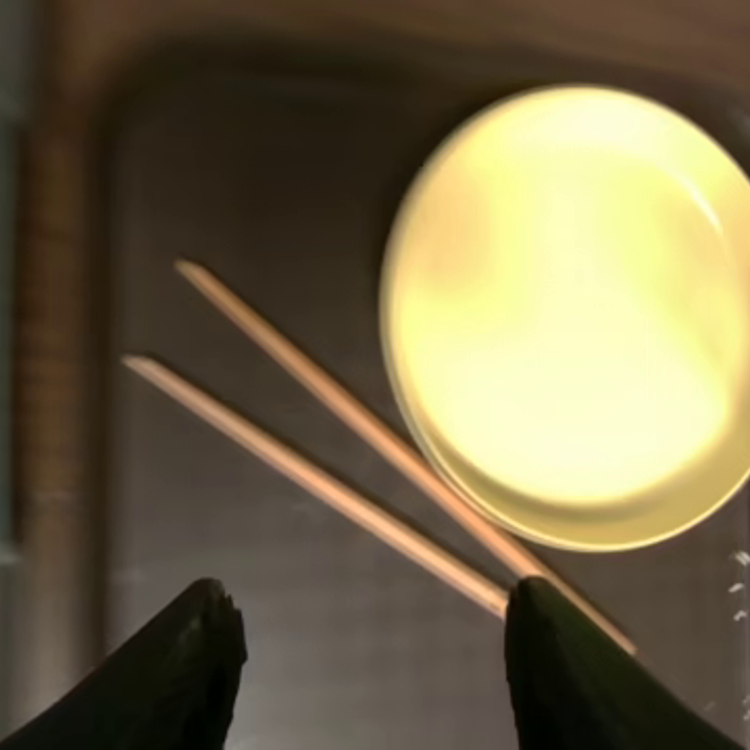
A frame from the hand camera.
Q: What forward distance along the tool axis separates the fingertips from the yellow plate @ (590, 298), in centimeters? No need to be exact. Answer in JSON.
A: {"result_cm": 20}
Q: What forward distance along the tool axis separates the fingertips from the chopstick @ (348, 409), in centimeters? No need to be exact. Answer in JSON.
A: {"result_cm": 16}
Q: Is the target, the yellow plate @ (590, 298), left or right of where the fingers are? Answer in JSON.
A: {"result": "right"}
